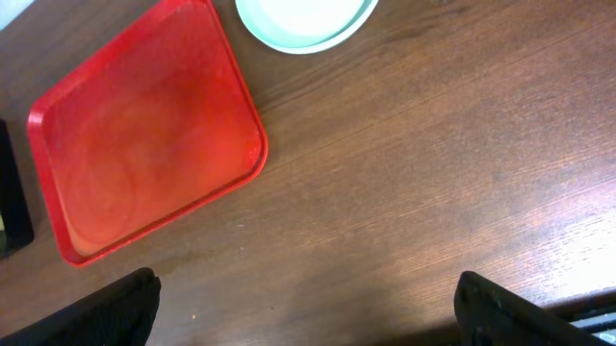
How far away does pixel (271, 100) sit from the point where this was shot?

about 0.408 metres

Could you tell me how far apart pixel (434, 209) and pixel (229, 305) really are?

about 0.288 metres

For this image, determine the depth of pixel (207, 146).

about 0.436 metres

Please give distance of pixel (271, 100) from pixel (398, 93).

about 0.159 metres

